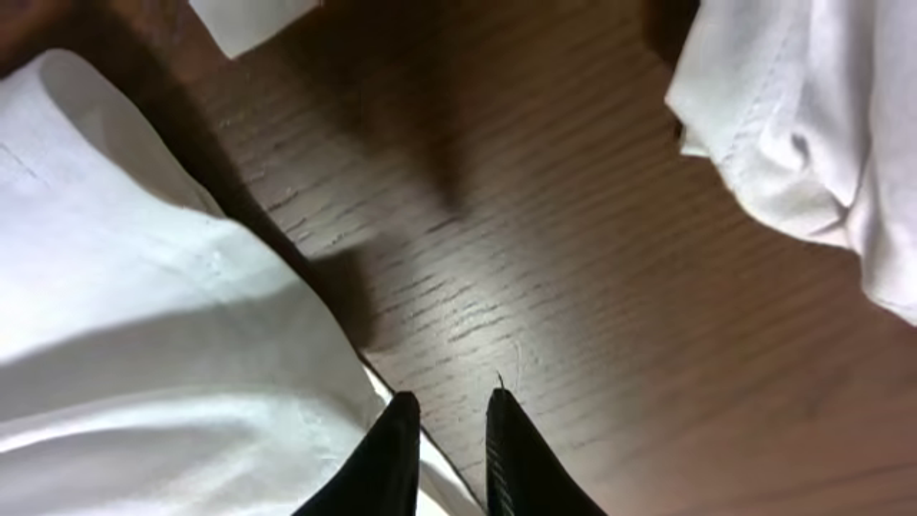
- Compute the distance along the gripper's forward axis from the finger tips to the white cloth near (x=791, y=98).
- About 2.4 cm, forward only.
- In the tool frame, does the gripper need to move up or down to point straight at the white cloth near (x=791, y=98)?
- It's up in the gripper's frame.
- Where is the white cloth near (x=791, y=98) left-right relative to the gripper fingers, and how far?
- Roughly 6.6 cm to the right.
